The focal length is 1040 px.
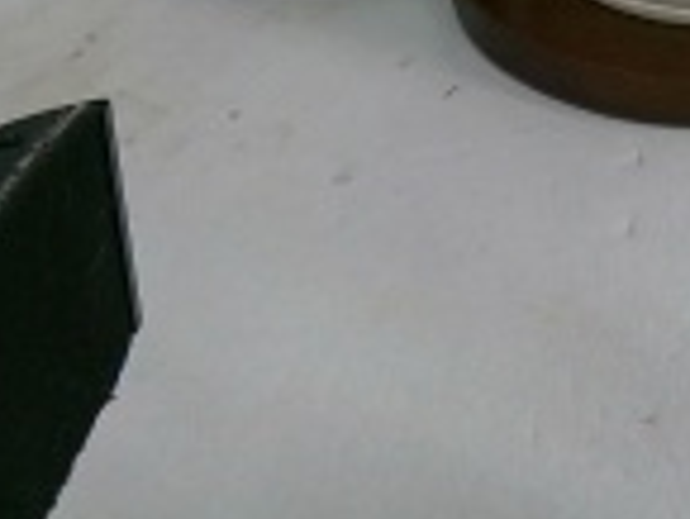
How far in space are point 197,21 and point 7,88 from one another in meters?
0.044

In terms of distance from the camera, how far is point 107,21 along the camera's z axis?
24.4cm

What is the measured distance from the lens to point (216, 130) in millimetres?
211

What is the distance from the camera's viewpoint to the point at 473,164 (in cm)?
19.4

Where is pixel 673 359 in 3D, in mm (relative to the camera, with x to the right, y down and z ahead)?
(51, 15, 156)

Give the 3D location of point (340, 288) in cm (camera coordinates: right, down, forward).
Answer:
(0.0, 0.5, 17.6)

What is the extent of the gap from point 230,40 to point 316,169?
51mm

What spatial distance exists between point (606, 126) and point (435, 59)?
0.138ft

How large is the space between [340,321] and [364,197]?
30 millimetres

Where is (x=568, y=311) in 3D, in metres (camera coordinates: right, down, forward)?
(0.037, 0.008, 0.166)

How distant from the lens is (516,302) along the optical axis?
16.9 cm

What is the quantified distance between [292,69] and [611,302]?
0.092 metres

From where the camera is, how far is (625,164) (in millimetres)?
189

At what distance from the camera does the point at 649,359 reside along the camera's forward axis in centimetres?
15.7

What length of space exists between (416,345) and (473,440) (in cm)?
2.0

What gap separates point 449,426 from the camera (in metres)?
0.154

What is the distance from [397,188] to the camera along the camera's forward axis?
7.54 inches

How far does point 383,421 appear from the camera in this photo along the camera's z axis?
0.156m
